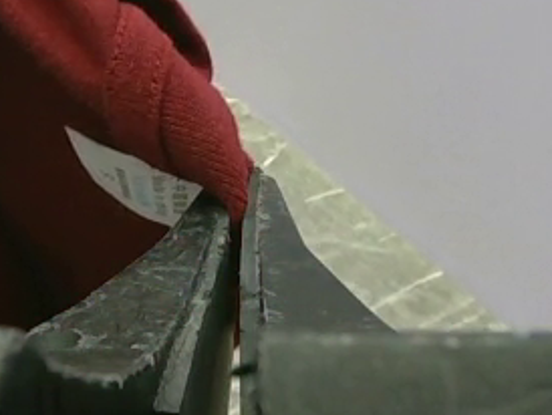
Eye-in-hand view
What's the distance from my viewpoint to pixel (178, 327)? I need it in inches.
It's about 3.2 inches away.
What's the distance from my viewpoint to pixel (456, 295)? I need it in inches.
It's about 36.3 inches away.
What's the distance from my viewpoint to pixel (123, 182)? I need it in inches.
It's about 5.8 inches away.
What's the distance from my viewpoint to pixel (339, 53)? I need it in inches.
It's about 34.8 inches away.
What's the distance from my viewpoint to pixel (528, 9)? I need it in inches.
It's about 28.7 inches away.
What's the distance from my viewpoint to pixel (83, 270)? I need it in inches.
It's about 6.8 inches away.
